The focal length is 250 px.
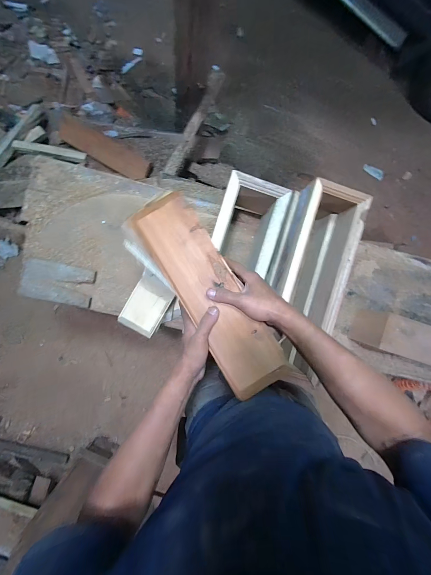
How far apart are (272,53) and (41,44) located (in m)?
1.259

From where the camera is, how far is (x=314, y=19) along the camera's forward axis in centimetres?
148.4

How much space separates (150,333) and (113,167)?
857 millimetres

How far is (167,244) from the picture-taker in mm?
455

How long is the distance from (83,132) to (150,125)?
0.376 metres

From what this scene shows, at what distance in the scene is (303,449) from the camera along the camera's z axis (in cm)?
32.6

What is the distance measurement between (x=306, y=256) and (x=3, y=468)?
167.9 cm

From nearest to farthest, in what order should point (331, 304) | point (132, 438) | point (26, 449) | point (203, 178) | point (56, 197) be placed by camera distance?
point (132, 438), point (331, 304), point (56, 197), point (203, 178), point (26, 449)

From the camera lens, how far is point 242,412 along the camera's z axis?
42.9 centimetres

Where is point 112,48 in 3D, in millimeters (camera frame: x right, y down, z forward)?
(-604, -1399, 1487)

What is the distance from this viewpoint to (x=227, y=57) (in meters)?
1.515

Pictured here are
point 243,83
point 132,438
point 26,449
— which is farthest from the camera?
point 243,83

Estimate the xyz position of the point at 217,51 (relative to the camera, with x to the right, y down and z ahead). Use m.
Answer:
(0.009, -1.385, 1.490)

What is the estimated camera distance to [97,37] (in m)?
1.457

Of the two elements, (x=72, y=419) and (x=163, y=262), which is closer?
(x=163, y=262)

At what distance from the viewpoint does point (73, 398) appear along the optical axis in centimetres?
139.3

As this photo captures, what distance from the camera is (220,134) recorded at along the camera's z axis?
1.611 metres

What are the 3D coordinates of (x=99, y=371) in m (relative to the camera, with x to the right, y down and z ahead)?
(-0.634, 0.461, 1.393)

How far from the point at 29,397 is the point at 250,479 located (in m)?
1.539

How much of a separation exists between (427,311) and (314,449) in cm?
82.6

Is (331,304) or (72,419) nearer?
(331,304)

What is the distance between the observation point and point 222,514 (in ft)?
0.750

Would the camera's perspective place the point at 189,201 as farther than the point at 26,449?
No
